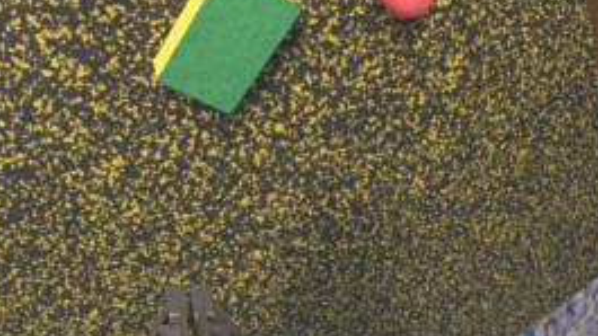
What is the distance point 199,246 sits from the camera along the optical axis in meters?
0.43

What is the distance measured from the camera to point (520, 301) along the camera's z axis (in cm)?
71.6

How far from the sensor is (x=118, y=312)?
454mm

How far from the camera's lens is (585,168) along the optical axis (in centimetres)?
56.4

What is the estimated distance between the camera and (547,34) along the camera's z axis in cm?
41.9

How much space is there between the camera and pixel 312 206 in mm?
447

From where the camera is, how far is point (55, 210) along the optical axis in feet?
1.18
